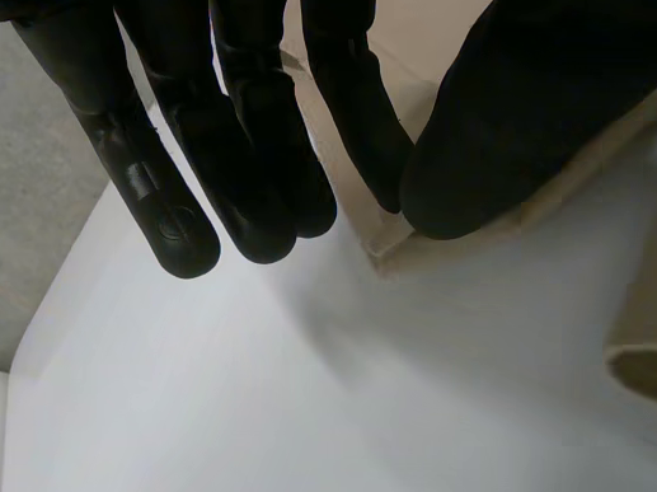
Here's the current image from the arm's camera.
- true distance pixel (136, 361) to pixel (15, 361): 34 cm.
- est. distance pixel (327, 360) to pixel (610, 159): 10 cm.
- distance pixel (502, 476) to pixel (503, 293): 5 cm.
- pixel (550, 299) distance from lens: 12 cm.
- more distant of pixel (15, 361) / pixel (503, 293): Pixel (15, 361).
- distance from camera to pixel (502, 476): 11 cm.
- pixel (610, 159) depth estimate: 13 cm.
